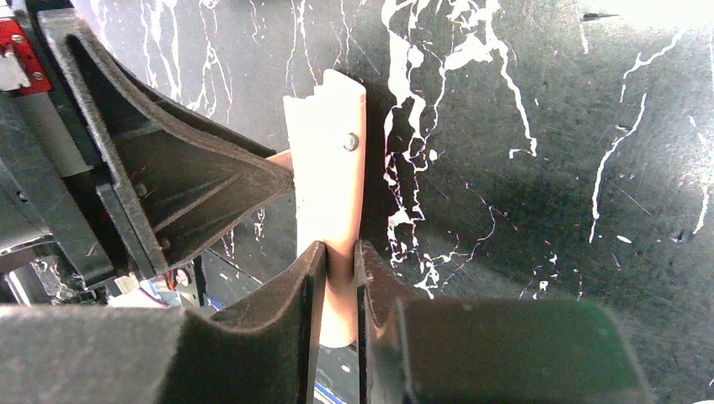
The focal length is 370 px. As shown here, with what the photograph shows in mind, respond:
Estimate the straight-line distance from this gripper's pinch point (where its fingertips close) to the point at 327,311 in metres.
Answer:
0.03

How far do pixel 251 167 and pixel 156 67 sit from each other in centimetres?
18.7

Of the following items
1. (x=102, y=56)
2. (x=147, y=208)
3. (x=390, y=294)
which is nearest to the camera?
(x=390, y=294)

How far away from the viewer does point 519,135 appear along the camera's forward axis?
0.14 meters

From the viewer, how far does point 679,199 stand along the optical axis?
117mm

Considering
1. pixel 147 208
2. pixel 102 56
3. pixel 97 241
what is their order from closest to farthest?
pixel 102 56 < pixel 97 241 < pixel 147 208

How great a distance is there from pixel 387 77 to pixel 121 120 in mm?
109

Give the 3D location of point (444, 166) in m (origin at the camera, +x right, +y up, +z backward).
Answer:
(0.039, 0.018, -0.165)

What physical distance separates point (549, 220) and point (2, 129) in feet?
0.60

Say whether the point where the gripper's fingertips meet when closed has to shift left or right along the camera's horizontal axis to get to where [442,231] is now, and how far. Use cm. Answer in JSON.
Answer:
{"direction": "right", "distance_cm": 4.9}

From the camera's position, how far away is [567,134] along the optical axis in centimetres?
13.1

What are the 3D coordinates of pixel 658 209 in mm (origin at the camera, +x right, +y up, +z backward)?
(101, -1, -121)

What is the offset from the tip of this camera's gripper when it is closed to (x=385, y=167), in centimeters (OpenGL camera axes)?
(2.2, 3.7, -3.6)

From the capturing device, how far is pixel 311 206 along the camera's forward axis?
0.14 m

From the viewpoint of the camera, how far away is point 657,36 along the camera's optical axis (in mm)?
108

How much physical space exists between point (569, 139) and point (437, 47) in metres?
0.06

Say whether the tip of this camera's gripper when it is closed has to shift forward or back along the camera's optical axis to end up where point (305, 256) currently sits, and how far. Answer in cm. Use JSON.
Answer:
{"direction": "back", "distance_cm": 2.8}

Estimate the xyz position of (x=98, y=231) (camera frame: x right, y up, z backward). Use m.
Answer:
(-0.099, -0.010, -0.139)

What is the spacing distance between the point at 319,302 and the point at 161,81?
26.8cm

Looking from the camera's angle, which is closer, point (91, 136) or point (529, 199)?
point (91, 136)

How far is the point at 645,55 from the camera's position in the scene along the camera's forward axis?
11.1 centimetres

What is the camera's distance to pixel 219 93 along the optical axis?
0.25m

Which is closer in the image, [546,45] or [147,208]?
[546,45]

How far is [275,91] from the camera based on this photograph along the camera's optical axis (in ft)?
0.71

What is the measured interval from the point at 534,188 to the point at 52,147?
0.17 m

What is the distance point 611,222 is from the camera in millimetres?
131

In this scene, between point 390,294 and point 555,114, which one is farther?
point 555,114
